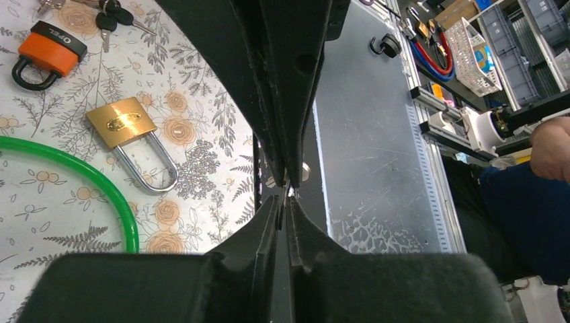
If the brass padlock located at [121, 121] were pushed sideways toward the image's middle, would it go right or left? right
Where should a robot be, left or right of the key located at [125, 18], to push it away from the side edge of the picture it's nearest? left
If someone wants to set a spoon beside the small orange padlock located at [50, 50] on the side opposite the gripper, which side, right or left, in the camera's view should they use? left
